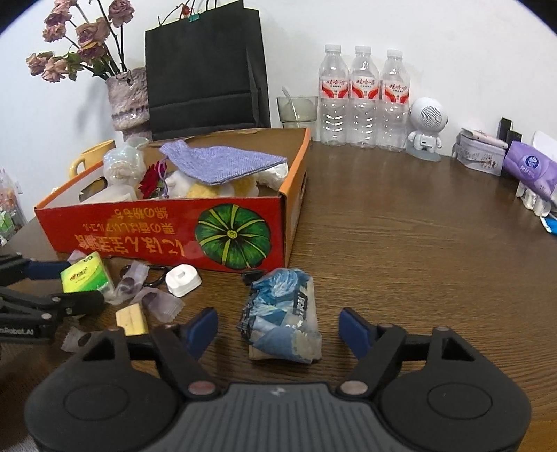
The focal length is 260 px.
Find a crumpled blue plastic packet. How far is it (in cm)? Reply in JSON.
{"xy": [282, 313], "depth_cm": 14.9}
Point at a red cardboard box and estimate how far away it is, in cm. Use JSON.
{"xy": [167, 229], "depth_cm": 19.3}
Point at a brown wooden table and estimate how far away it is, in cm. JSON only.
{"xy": [400, 243], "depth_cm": 23.3}
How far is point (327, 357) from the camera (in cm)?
14.9
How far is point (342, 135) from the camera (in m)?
0.507
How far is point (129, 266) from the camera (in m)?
0.222
